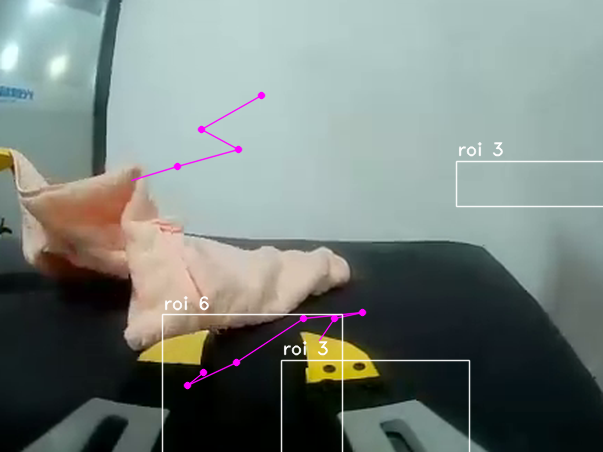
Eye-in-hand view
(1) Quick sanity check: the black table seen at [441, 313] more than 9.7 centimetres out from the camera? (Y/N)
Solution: Y
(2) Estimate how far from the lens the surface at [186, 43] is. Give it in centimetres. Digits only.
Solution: 79.2
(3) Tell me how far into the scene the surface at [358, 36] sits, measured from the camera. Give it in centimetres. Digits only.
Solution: 56.8
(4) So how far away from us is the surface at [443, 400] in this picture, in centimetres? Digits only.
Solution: 12.6
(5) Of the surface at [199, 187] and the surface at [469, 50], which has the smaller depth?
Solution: surface at [469, 50]
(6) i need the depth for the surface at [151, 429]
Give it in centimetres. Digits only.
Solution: 5.0
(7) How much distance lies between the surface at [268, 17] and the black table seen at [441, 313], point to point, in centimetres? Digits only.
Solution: 80.3
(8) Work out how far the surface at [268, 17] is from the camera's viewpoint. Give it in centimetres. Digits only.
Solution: 65.4
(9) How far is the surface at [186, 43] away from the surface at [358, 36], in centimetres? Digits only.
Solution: 60.1
